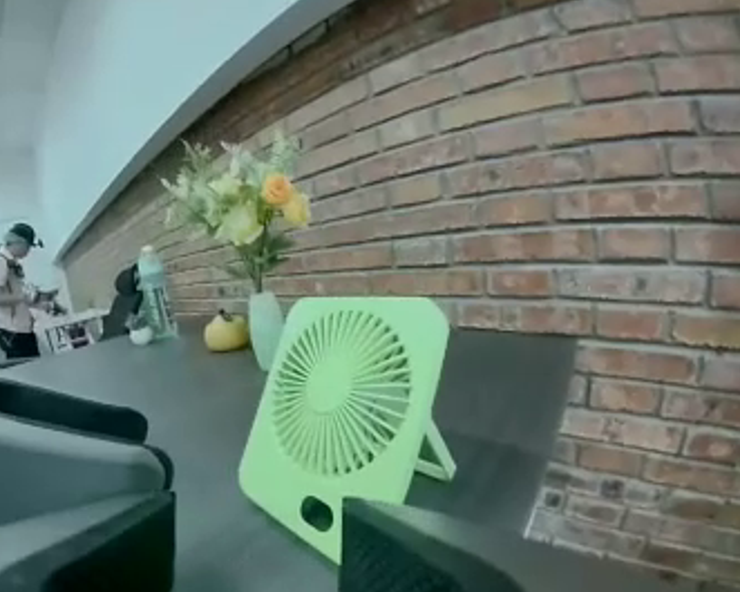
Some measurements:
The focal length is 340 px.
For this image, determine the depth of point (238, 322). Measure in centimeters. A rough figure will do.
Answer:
Approximately 67 centimeters.
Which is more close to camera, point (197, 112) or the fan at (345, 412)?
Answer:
The fan at (345, 412).
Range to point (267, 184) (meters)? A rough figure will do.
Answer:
Approximately 0.38 meters.
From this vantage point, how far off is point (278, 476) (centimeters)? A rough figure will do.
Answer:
Approximately 21 centimeters.
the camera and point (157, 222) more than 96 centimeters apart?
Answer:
Yes.
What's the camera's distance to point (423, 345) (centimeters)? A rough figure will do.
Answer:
Approximately 20 centimeters.
